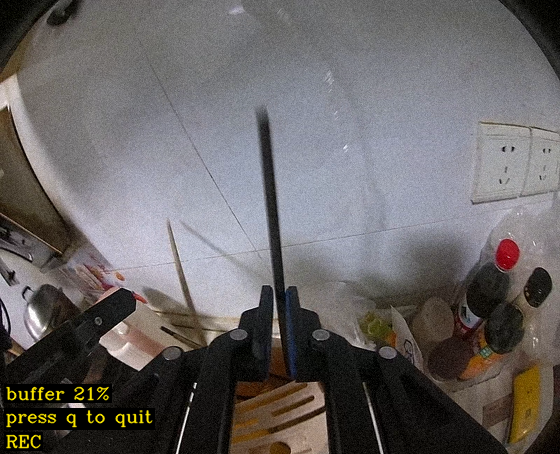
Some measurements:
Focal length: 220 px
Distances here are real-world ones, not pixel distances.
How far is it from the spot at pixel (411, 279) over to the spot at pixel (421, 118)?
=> Around 21.1 cm.
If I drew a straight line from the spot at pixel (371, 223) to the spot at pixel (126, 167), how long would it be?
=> Around 26.8 cm.
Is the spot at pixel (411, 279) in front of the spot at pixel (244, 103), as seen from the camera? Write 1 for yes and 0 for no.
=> 0
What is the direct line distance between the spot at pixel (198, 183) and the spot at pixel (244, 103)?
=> Around 9.1 cm.
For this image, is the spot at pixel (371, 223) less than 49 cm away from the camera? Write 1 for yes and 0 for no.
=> 1
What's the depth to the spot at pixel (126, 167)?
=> Around 18.7 cm.
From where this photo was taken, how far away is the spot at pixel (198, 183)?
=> Around 19.5 cm.
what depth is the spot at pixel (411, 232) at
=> Around 19.8 cm.
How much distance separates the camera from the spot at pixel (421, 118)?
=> Around 11.9 cm.
